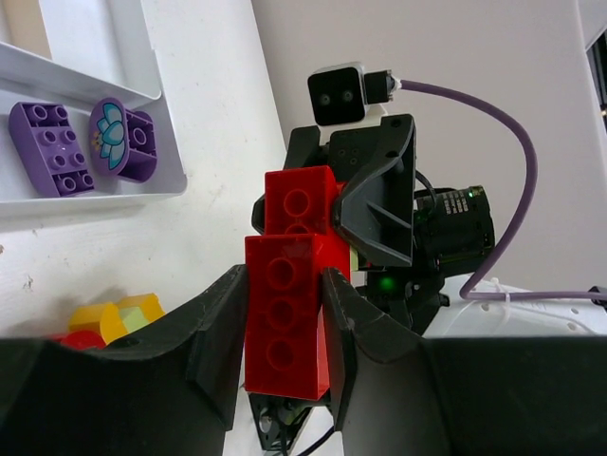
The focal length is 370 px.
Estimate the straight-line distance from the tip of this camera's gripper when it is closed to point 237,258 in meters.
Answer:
0.34

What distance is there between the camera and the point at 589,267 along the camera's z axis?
26.13 inches

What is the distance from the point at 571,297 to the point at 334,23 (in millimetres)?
632

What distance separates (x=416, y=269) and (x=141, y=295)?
23.6cm

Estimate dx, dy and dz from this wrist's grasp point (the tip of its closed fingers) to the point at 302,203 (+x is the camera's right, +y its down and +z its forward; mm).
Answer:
(4, -29, 16)

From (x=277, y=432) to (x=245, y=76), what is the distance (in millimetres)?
544

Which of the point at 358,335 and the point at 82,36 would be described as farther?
the point at 82,36

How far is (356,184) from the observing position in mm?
186

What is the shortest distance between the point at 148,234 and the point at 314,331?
252mm

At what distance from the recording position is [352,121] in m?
0.29

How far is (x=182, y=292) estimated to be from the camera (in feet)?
1.21

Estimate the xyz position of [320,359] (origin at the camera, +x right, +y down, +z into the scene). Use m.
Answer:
(0.006, 0.049, 0.143)

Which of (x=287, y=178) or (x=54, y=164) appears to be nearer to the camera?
(x=287, y=178)

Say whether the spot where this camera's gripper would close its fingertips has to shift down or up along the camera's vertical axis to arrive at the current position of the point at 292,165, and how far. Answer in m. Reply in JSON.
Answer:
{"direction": "up", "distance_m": 0.061}

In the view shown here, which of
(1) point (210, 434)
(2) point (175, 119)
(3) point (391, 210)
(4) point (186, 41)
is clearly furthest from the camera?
(4) point (186, 41)

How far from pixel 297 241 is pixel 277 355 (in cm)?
4.5

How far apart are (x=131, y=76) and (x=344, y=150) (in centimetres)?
22.0

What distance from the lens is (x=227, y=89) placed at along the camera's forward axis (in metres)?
0.55

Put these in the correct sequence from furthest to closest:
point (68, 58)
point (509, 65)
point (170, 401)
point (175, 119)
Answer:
point (509, 65)
point (175, 119)
point (68, 58)
point (170, 401)

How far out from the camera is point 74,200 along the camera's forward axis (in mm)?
230

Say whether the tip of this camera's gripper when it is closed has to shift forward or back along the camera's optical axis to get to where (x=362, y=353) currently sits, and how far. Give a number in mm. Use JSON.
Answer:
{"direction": "back", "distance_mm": 82}

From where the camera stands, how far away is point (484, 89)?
0.67 meters

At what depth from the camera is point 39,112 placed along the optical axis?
0.785ft

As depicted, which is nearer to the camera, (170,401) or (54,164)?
(170,401)

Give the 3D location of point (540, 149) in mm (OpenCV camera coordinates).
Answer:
(420, -150, 658)

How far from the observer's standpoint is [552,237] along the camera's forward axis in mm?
673

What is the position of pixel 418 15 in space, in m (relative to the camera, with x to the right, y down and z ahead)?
(0.209, -0.402, 0.679)
